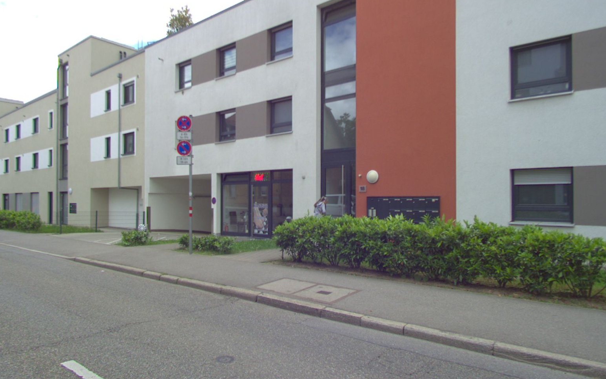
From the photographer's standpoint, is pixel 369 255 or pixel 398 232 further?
pixel 369 255

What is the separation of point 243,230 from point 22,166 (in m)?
26.7

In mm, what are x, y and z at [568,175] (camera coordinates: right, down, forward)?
(6276, -325, 9850)

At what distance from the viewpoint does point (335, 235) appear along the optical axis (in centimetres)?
846

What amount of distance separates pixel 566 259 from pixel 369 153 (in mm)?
7223

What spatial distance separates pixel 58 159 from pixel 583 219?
1209 inches

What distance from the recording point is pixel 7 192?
35041 mm

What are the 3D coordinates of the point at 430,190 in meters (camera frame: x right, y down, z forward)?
(3.62, 0.03, 11.53)

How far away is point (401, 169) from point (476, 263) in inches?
225

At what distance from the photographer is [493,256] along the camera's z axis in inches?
252

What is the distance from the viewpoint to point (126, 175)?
21.7 m

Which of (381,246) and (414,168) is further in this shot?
(414,168)

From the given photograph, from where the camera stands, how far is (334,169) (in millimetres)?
14806

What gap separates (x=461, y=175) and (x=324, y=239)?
16.0 ft

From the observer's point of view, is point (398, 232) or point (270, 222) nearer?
point (398, 232)

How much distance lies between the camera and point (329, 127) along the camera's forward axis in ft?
47.9

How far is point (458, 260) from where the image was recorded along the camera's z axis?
265 inches

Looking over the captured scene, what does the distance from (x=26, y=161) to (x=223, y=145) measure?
83.8ft

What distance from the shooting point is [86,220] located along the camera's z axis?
24.8 meters

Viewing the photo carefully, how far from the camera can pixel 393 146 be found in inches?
481

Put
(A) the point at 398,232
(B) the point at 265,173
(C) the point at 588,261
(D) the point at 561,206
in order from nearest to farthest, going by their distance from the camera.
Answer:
1. (C) the point at 588,261
2. (A) the point at 398,232
3. (D) the point at 561,206
4. (B) the point at 265,173

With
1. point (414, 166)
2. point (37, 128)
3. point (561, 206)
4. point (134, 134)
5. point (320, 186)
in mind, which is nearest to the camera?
point (561, 206)

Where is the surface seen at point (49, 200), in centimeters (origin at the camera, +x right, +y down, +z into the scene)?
(-1971, 84, 2897)
